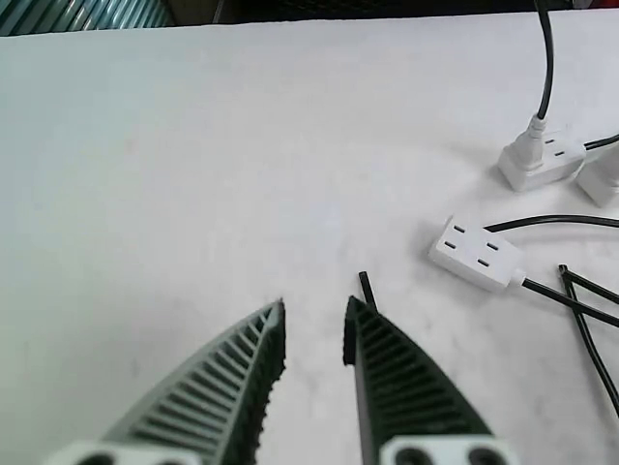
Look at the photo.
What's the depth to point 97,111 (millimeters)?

Around 345 millimeters.

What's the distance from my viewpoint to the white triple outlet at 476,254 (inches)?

Roughly 9.5 inches.

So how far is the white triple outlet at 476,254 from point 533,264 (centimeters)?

approx 3.9 centimeters

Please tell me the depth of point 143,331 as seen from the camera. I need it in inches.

About 10.0 inches.

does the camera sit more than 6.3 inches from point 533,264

Yes.

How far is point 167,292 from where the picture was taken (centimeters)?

Its depth is about 26.5 centimeters.

